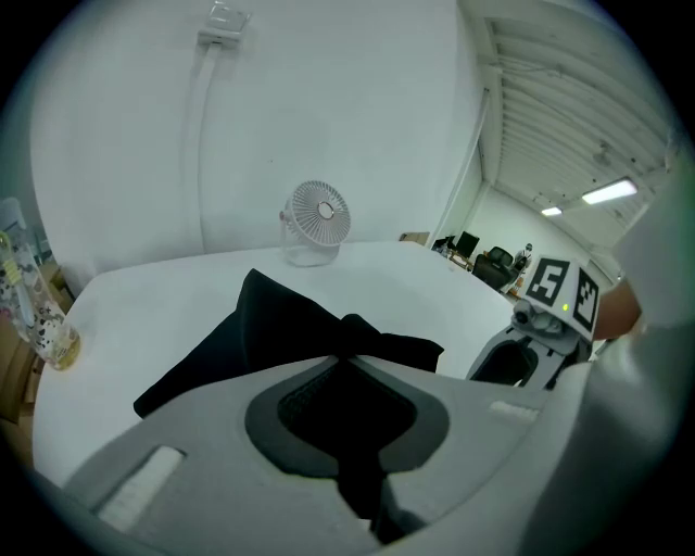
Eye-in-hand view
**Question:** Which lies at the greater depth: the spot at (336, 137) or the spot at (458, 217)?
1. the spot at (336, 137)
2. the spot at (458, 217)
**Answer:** 2.

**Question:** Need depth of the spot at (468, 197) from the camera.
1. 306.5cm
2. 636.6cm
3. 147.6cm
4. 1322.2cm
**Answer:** 1.

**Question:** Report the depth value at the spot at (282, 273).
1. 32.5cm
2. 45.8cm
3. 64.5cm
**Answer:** 1.

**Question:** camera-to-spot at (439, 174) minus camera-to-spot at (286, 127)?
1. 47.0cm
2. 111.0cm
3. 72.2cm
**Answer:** 3.

